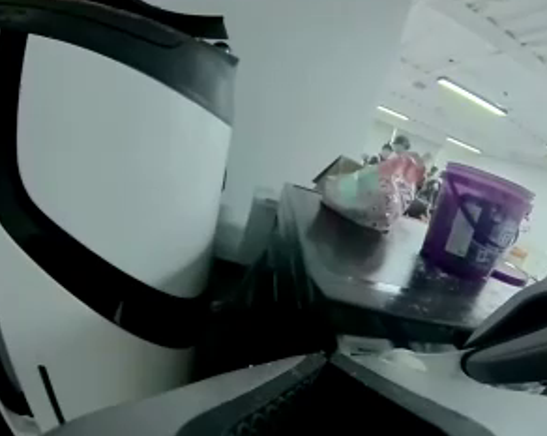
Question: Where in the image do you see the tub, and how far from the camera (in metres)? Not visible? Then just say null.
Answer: x=476, y=225, 0.360 m

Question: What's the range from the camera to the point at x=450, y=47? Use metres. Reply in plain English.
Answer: The estimated depth of the point at x=450, y=47 from the camera is 2.504 m.

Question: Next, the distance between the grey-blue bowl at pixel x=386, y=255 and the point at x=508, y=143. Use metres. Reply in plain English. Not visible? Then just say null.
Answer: null

